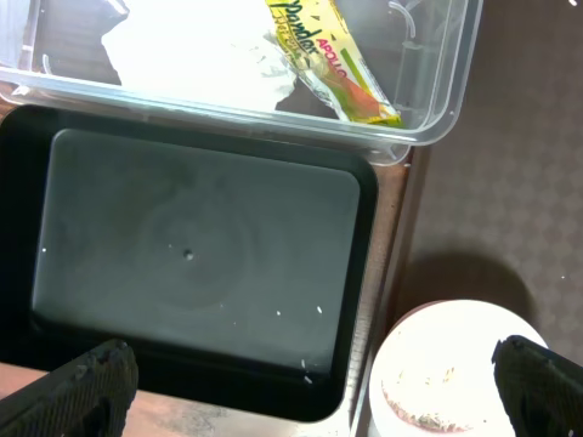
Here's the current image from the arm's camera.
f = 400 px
Operator: Bucketing x into two bins where bin 0 is the right half, which does the part of the black tray @ (177, 238) fall in, column 1 or column 0?
Robot: column 1
Operator: Hit the black tray @ (177, 238) from its right side, as seen in the image: would it move toward the picture's middle?
Robot: no
